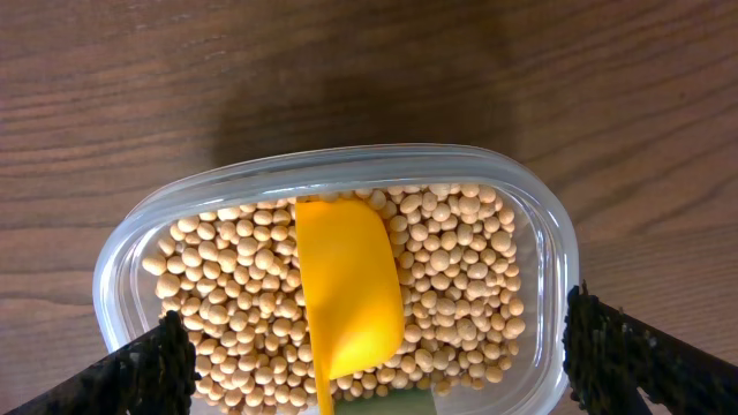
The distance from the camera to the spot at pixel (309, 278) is 12.5 centimeters.
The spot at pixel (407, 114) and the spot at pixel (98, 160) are 15.1 centimeters apart.
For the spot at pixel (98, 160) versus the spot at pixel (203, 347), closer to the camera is the spot at pixel (203, 347).
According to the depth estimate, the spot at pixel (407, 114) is 17.8 centimeters from the camera.
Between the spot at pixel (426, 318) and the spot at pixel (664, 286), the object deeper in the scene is the spot at pixel (664, 286).
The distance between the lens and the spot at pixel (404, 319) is 13.7 centimeters.
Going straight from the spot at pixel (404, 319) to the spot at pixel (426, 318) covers 1.8 centimeters.
